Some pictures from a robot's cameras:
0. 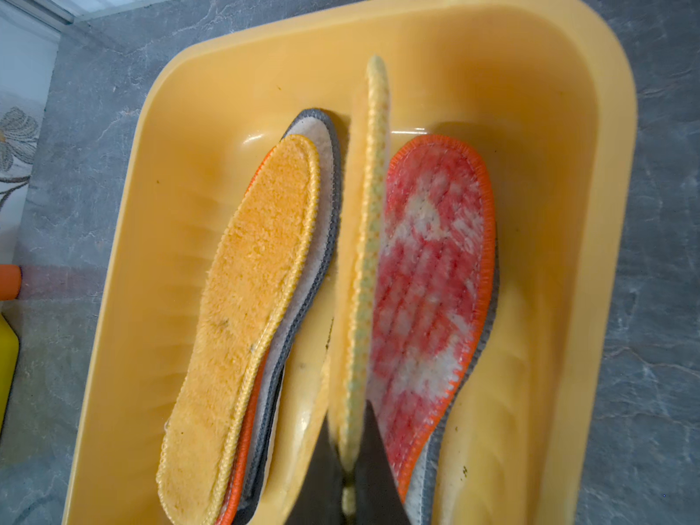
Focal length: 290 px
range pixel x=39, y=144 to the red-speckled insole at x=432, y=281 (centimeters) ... 67.0
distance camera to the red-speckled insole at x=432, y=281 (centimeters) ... 14.6
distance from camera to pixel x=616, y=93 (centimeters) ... 7.8
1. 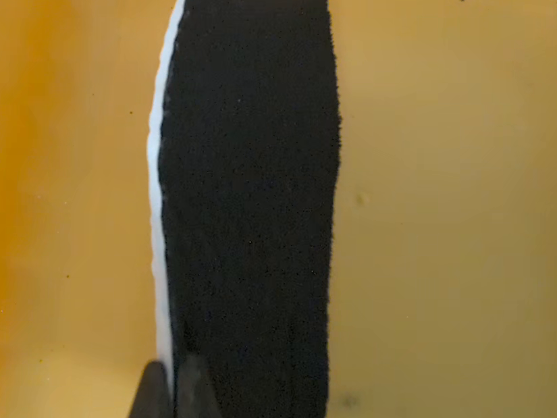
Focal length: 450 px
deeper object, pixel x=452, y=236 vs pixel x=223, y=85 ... pixel x=452, y=236
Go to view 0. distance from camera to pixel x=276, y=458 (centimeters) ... 20.1
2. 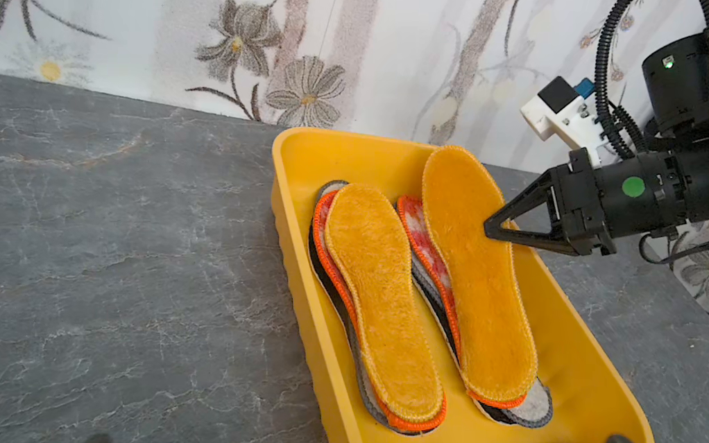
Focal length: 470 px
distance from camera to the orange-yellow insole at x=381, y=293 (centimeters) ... 37.9
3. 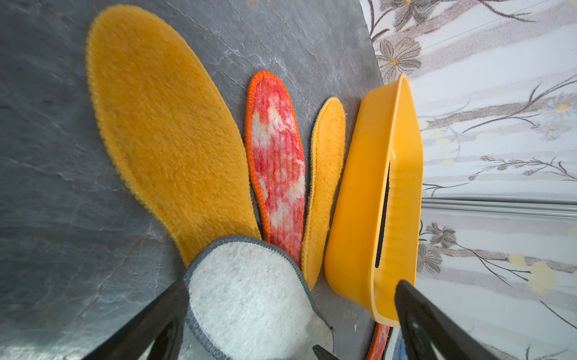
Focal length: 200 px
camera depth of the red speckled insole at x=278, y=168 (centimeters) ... 19.1
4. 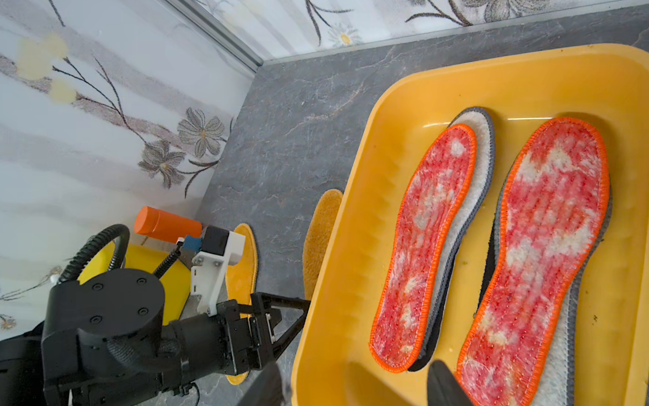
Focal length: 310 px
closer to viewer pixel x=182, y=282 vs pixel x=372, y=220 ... pixel x=372, y=220
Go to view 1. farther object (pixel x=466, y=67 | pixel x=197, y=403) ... pixel x=466, y=67
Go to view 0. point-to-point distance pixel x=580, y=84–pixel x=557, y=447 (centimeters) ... 9.5
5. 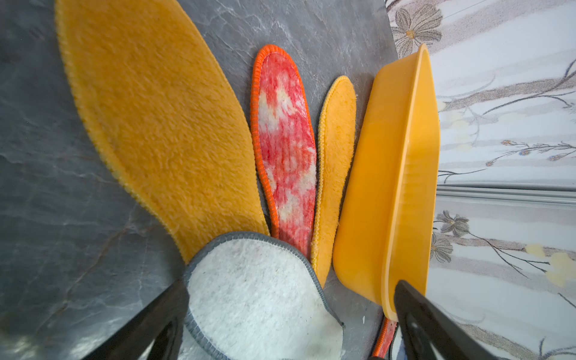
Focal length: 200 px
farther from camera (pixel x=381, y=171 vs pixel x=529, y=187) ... pixel x=529, y=187
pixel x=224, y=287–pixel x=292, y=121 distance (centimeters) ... 12.9
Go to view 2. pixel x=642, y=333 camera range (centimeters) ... 55.3
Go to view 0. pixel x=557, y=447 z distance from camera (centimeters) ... 8.1
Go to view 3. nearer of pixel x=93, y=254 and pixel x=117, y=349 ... pixel x=117, y=349
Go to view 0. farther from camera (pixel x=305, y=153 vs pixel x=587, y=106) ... pixel x=305, y=153
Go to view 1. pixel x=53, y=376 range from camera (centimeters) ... 13.4
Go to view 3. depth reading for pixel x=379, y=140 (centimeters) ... 27.3
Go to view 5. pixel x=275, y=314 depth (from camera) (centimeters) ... 14.9
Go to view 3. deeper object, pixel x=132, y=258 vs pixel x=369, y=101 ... pixel x=369, y=101
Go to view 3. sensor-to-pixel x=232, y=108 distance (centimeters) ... 16.3
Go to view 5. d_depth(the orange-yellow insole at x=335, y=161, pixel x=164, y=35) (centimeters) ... 12.6
